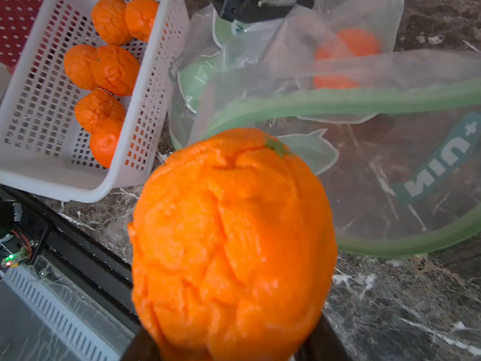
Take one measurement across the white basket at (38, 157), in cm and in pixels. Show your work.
Physical size ≈ 25.5 cm
Edges: (19, 59), (167, 108)
Apparent size = √((167 - 19)² + (108 - 59)²) = 156 px
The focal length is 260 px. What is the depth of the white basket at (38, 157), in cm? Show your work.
Distance = focal length × physical size / apparent size = 260 × 25.5 / 156 = 42.5 cm
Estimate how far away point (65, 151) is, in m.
0.469
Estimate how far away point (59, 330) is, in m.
0.387
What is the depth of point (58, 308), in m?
0.397
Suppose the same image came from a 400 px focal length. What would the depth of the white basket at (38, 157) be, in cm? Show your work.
Distance = focal length × physical size / apparent size = 400 × 25.5 / 156 = 65.4 cm
